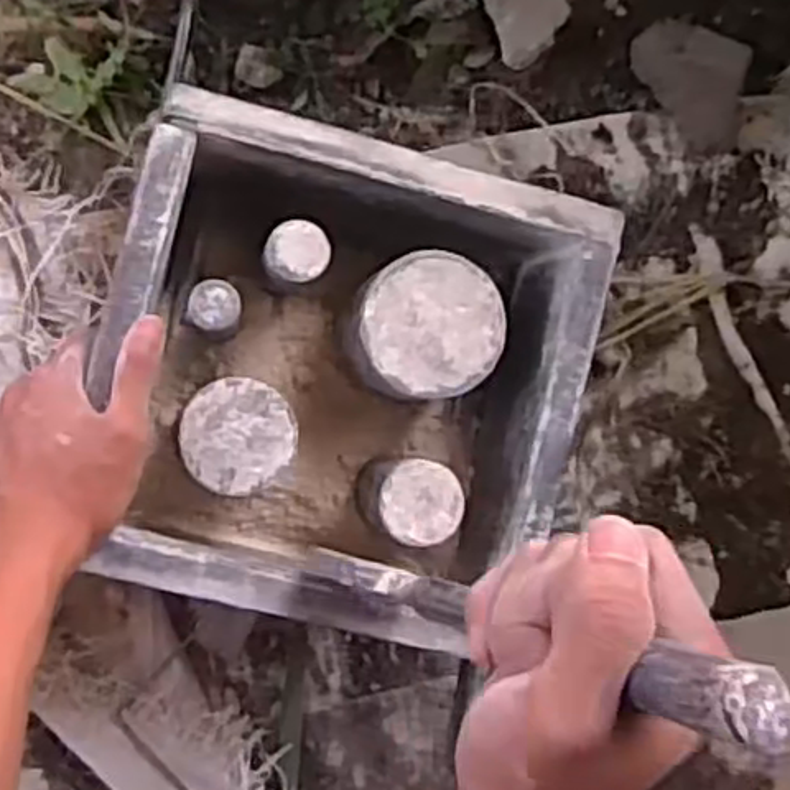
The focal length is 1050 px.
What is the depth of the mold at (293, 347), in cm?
57.1
